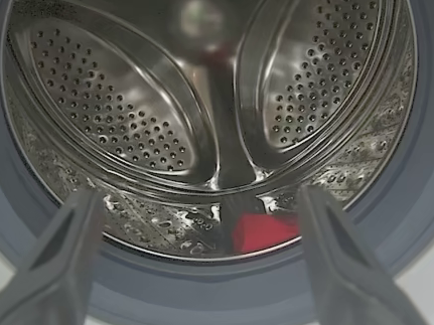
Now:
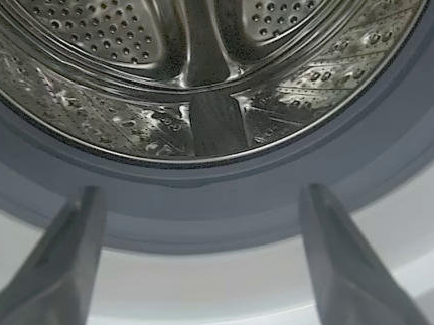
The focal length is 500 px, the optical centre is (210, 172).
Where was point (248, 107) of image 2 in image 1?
[272, 207]
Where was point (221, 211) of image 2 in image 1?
[242, 302]
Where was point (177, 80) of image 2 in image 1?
[209, 184]
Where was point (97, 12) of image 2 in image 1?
[138, 128]
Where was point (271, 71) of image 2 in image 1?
[292, 174]
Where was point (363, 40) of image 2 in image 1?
[371, 146]
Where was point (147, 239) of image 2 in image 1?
out of view
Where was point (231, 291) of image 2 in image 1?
out of view
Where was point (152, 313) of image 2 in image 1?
out of view
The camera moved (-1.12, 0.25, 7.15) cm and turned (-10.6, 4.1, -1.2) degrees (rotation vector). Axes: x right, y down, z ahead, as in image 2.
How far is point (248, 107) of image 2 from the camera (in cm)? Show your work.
In image 1: (272, 207)
Lens distortion: small
With the camera's turn undone = (272, 207) rotated by (10.6, -4.1, 1.2) degrees = (236, 115)
Shift in x = 236 - 248 = -12 px
Pixels from centre = 236 - 210 = 26 px
Depth = (focal length · move right - pixels from centre · move ahead) / shift = (500 · (-1.12) - 26 · 7.15) / (-12) = (-560 - 185.9) / (-12) = -745.9 / (-12) = 62.2 cm
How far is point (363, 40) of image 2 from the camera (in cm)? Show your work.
In image 1: (371, 146)
Lens distortion: small
With the camera's turn undone = (371, 146) rotated by (10.6, -4.1, 1.2) degrees = (337, 56)
Shift in x = 337 - 363 = -26 px
Pixels from centre = 337 - 210 = 127 px
Depth = (focal length · move right - pixels from centre · move ahead) / shift = (500 · (-1.12) - 127 · 7.15) / (-26) = (-560 - 908.05) / (-26) = -1468.05 / (-26) = 56.5 cm
